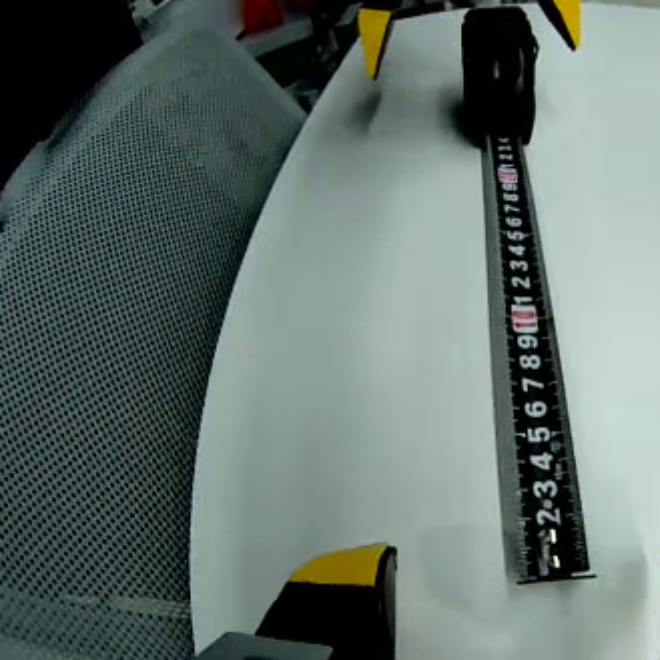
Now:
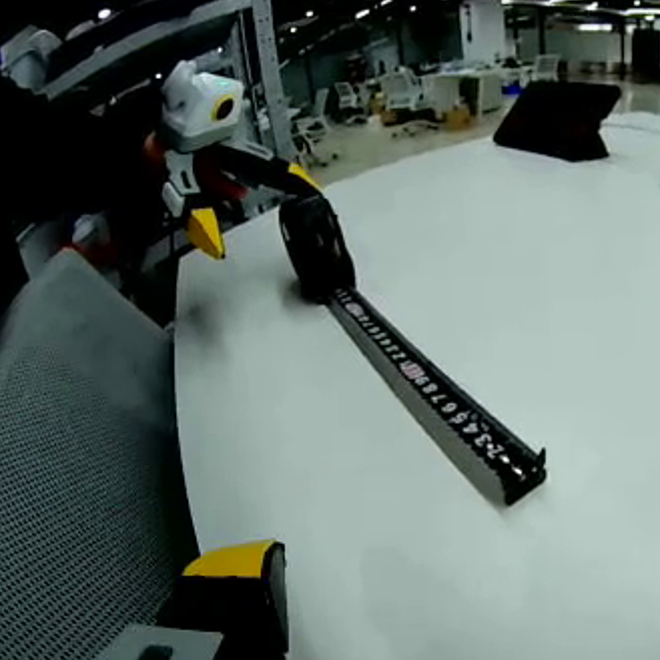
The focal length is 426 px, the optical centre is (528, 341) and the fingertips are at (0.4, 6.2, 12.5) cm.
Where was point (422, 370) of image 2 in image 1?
[535, 319]
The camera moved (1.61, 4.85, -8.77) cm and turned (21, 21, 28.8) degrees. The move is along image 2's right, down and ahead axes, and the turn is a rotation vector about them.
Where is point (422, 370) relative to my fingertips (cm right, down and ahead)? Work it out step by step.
In image 1: (535, 319)
Lens distortion: small
Without the rotation = (535, 319) rotated by (-21, -21, -28.8) degrees = (403, 520)
Disparity in y = 520 - 370 = 150 px
Pixels from centre = 520 - 341 = 179 px
Depth = (focal length · move down - pixels from centre · move ahead) / disparity = (426 · 4.85 - 179 · (-8.77)) / 150 = (2066.1 - (-1569.83)) / 150 = 3635.93 / 150 = 24.2 cm
Right of the camera ≈ -6.2 cm
Down from the camera ≈ 1.7 cm
Offset = (right, down, depth) - fingertips = (-6.2, 1.7, 24.2) - (0.4, 6.2, 12.5) = (-6.6, -4.5, 11.7) cm
Between the fingers? no
